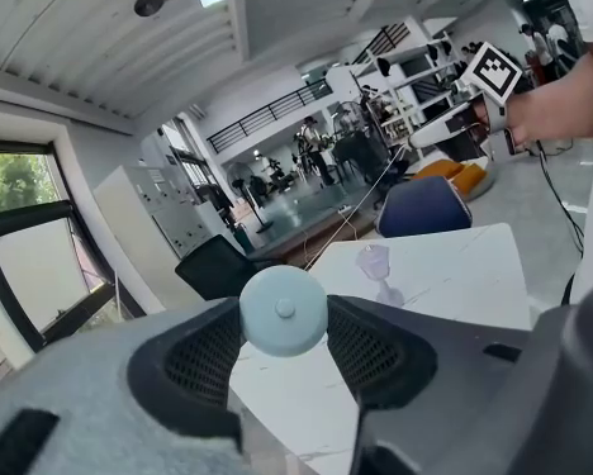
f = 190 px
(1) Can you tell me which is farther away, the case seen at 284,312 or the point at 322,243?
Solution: The point at 322,243
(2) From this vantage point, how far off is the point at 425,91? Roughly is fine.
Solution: 391 centimeters
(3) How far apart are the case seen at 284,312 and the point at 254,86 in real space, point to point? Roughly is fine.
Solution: 588 centimeters
